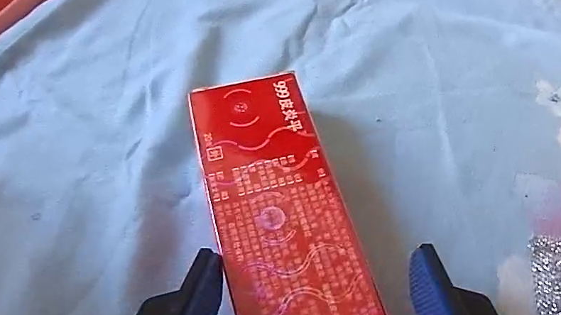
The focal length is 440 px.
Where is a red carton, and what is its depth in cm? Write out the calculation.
Pixel: (306, 285)
Edges: (232, 303), (362, 255)
Apparent size = sqrt((362 - 232)**2 + (303 - 255)**2) = 139 px
Physical size ~ 3.9 cm
Distance from the camera = focal length * physical size / apparent size = 440 * 3.9 / 139 = 12.3 cm
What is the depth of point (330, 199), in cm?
13.2
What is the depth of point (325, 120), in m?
0.18
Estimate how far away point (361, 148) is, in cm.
17.1
